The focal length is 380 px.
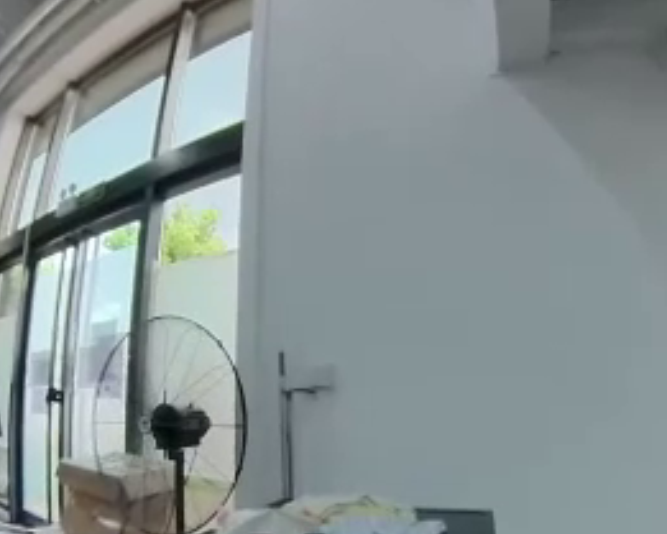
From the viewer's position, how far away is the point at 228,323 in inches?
72.85

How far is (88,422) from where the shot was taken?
2010 mm

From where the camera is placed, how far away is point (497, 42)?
133.5 cm

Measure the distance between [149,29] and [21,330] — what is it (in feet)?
9.34

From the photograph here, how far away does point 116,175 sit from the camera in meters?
2.56

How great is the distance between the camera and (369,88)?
1619mm

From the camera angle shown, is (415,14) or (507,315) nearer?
(507,315)

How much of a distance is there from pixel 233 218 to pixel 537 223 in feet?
4.82

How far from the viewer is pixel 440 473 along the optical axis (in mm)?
1080

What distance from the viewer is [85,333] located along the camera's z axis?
2.23 metres

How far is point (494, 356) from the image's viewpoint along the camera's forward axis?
3.762ft

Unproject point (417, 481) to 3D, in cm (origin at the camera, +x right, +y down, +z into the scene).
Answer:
(27.9, 66.7, 109.5)

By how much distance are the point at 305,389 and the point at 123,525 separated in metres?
0.93

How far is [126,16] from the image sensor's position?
2934mm

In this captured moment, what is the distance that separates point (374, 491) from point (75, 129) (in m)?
3.80

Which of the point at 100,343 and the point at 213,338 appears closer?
the point at 213,338

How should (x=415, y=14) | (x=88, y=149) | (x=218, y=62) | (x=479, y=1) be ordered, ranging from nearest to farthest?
(x=479, y=1), (x=415, y=14), (x=218, y=62), (x=88, y=149)

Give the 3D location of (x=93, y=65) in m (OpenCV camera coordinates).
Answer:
(-2.287, -2.088, 3.323)

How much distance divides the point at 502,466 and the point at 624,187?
0.99 meters

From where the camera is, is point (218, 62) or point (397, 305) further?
point (218, 62)

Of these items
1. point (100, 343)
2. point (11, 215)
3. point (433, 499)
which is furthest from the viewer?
point (11, 215)

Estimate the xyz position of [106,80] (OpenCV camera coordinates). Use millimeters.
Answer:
(-2040, -1808, 3187)

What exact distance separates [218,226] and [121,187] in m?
0.89
